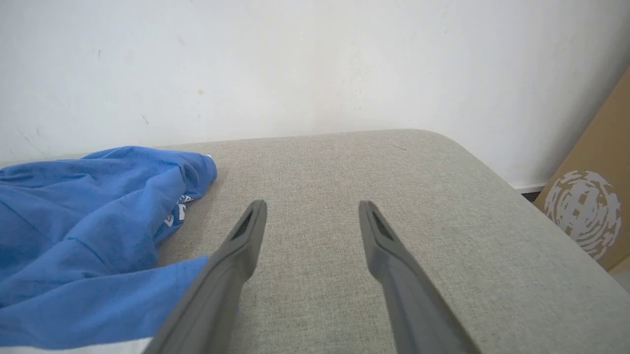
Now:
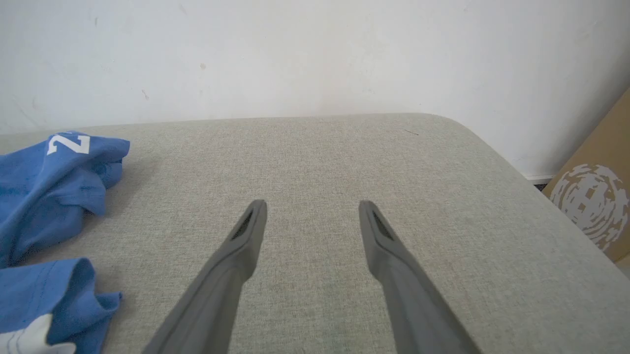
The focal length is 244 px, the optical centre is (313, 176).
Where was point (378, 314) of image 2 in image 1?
[368, 322]
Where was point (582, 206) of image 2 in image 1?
[576, 212]
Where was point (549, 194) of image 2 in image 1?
[543, 201]
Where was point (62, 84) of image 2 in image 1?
[65, 112]
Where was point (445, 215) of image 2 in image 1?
[432, 225]
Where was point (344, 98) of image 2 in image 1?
[336, 117]
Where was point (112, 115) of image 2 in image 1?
[113, 140]
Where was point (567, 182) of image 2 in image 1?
[559, 189]
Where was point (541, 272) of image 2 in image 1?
[526, 277]
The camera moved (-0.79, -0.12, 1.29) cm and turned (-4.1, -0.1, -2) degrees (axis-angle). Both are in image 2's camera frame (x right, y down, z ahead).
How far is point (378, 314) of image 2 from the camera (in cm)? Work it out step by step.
Match in image 1: (368, 322)
Lens distortion: small
With the camera's turn undone = (368, 322) rotated by (4.1, 0.1, 2) degrees = (362, 301)
Parallax in x = 362 - 378 = -16 px
Pixels from centre = 362 - 313 = 49 px
Depth = (focal length * move right - pixels from centre * move ahead) / parallax = (244 * (-0.79) - 49 * 1.29) / (-16) = (-192.76 - 63.21) / (-16) = -255.97 / (-16) = 16.0 cm
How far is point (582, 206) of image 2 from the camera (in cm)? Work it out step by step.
Match in image 1: (576, 212)
Lens distortion: too large to triangulate
Depth: about 56.7 cm
